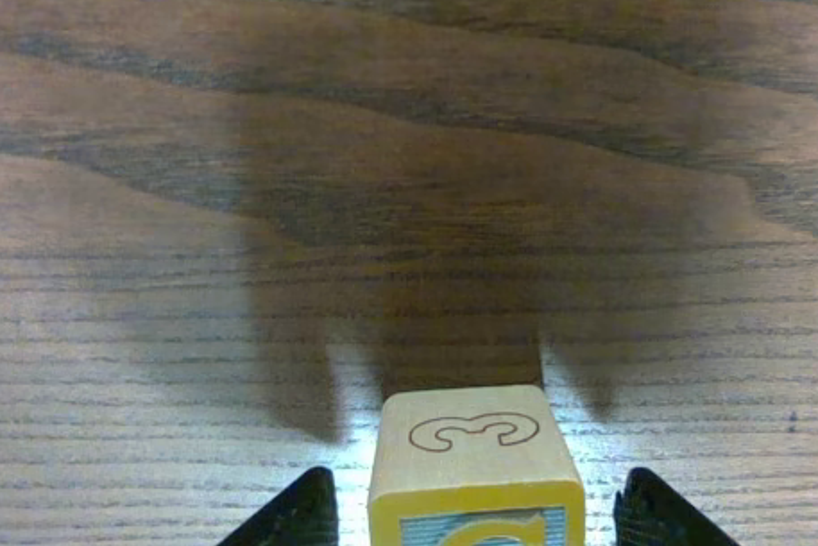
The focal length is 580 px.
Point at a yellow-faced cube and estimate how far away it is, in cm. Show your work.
Pixel: (475, 489)
Edges: (369, 502), (582, 502)
Size in pixels = 582 - 369 = 213 px
Actual size ≈ 2.9 cm
Distance from the camera = focal length * actual size / size in pixels = 580 * 2.9 / 213 = 7.9 cm
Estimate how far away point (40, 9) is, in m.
0.085
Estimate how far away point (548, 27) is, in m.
0.090
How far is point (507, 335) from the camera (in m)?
0.104
